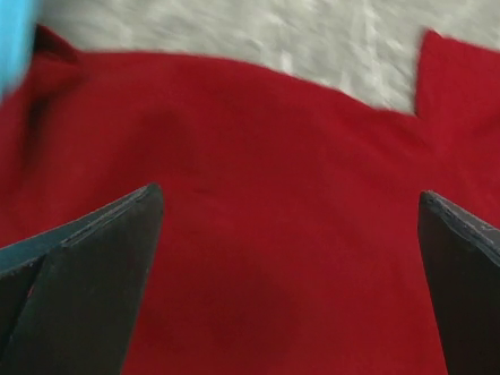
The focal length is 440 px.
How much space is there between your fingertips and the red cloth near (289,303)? approximately 22.0 centimetres
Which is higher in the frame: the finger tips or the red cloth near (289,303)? the finger tips
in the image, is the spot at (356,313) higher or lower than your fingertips lower
